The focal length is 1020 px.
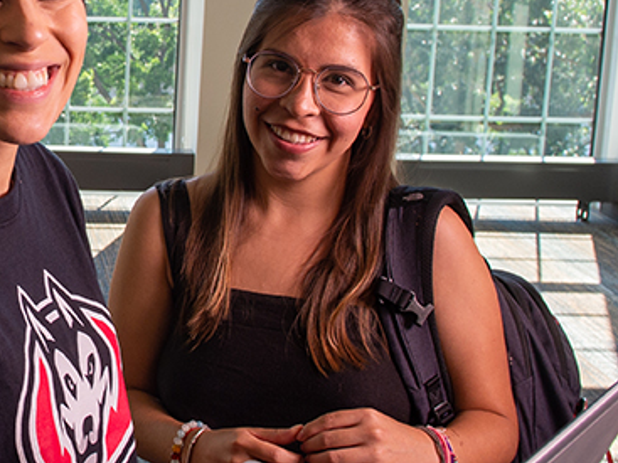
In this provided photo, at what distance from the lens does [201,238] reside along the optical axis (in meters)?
1.61

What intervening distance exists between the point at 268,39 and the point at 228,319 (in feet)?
1.42

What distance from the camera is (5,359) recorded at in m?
0.96

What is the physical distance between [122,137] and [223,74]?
1.22m

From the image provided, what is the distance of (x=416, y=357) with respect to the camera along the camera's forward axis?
1540mm

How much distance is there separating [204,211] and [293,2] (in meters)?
0.36

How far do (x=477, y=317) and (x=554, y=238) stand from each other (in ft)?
17.9

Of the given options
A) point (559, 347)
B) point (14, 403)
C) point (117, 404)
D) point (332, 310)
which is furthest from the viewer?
point (559, 347)

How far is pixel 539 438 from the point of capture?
169cm

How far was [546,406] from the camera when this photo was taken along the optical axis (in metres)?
1.72

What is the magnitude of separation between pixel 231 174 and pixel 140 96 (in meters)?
5.76

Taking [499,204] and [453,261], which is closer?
[453,261]

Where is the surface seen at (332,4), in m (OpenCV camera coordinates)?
(0.03, -0.34, 1.55)

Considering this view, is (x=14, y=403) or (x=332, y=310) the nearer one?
(x=14, y=403)

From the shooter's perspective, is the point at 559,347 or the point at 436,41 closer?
the point at 559,347

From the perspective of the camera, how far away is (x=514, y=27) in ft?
24.6

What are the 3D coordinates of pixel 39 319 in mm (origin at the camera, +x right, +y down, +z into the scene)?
(-285, 93, 1061)

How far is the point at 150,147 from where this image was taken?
7.30 meters

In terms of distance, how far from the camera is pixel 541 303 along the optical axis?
1802mm

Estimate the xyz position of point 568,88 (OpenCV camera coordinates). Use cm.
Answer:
(190, -106, 770)

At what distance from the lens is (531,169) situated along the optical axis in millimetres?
7306

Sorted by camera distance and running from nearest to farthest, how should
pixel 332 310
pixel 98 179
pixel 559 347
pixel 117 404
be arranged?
pixel 117 404, pixel 332 310, pixel 559 347, pixel 98 179

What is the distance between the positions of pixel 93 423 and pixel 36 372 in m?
0.14
